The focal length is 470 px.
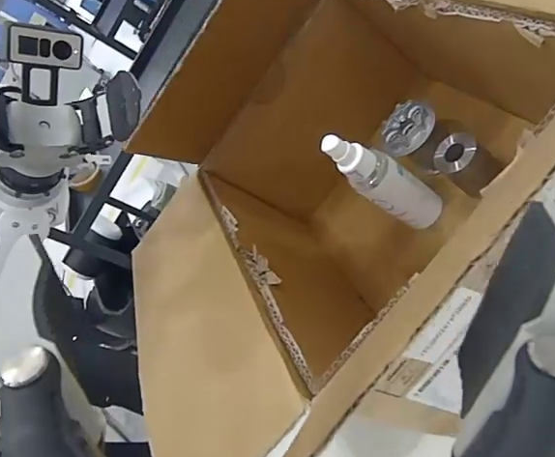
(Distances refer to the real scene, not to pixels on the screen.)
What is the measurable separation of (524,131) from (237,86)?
26.5 cm

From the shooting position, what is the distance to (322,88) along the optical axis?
483mm

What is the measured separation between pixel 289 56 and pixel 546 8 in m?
0.271

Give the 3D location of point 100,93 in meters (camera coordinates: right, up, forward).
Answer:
(-0.154, 0.113, 0.397)

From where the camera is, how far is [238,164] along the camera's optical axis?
0.500 meters

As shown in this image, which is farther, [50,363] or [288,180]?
[288,180]

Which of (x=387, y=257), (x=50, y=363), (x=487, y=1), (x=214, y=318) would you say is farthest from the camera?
(x=387, y=257)

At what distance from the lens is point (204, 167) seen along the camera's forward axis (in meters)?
0.491

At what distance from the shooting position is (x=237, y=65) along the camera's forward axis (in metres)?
0.434

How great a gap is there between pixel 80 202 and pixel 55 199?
596 millimetres

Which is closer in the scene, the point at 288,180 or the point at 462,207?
the point at 462,207

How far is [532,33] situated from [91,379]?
1065 millimetres

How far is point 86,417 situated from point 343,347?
0.891ft

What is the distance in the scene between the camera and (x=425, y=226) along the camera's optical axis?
0.424m

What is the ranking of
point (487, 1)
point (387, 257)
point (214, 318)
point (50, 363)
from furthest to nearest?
point (387, 257), point (214, 318), point (487, 1), point (50, 363)

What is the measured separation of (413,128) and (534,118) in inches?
3.89

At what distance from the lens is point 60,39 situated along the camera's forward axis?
0.426 metres

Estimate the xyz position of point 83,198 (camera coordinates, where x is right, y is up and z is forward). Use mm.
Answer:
(-429, 58, 1041)

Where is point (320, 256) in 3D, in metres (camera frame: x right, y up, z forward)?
(0.042, -0.033, 0.486)

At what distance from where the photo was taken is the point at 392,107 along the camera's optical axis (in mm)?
518

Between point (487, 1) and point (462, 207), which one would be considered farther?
point (462, 207)

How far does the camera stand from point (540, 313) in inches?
3.04

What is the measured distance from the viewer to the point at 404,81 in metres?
0.506
